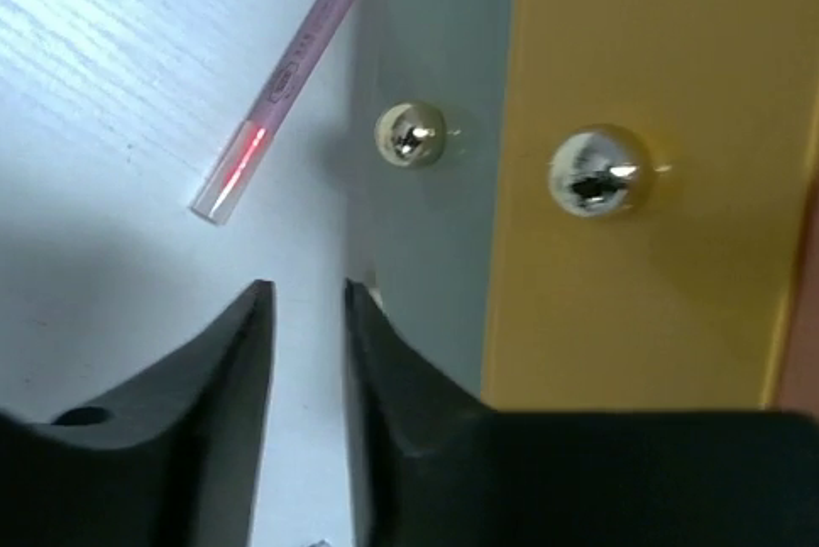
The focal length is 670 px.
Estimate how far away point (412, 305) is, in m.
0.236
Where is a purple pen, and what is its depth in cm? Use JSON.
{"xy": [251, 144], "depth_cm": 24.9}
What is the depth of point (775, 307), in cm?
12.5
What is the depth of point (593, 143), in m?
0.142
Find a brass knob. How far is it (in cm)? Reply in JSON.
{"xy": [408, 132], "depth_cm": 20.8}
